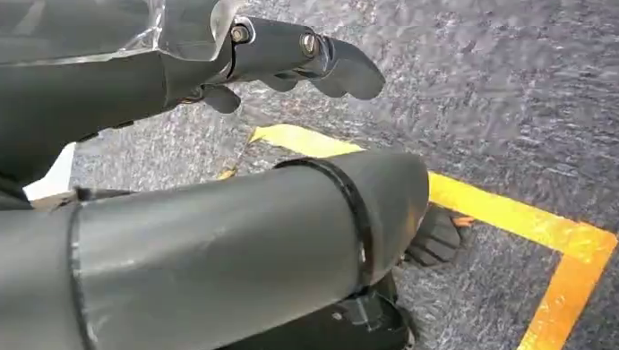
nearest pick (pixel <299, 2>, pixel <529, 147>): Pixel <529, 147>.
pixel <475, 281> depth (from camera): 60.6cm.
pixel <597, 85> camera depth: 52.6cm.
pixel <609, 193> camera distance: 52.3cm.
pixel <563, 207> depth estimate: 54.7cm.
